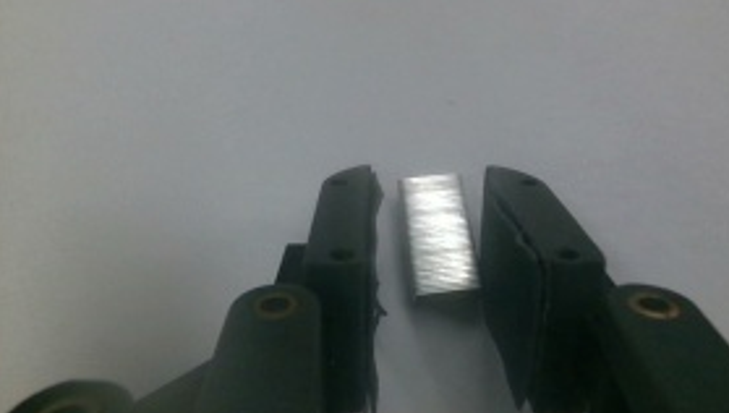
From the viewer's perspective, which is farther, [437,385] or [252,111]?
[252,111]

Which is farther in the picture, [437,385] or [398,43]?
[398,43]

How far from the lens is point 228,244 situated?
11.8 centimetres

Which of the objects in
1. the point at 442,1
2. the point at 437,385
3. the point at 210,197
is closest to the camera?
the point at 437,385

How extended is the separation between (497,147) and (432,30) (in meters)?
0.037

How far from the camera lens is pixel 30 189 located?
0.416 ft

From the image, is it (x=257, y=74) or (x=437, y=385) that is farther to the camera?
(x=257, y=74)

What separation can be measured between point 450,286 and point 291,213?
0.134ft

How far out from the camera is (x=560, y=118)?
0.413ft

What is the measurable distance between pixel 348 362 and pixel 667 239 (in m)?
0.075

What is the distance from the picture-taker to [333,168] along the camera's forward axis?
0.124 meters

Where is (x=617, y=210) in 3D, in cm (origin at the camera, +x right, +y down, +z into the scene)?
(5.2, 0.1, 11.5)

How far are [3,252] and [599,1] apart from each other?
0.150 metres

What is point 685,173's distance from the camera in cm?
11.8

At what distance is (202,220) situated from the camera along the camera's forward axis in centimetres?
12.1

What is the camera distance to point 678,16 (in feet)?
0.449

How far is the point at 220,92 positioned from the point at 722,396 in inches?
4.58

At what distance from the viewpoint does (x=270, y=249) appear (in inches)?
4.60

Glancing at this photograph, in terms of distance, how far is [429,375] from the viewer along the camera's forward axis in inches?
4.09

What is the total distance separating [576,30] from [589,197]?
47mm

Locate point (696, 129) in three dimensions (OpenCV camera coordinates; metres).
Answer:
(0.073, -0.017, 0.122)

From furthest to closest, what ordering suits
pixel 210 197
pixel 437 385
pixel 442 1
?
pixel 442 1
pixel 210 197
pixel 437 385

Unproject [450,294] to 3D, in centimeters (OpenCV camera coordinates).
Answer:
(1.4, 1.5, 9.5)
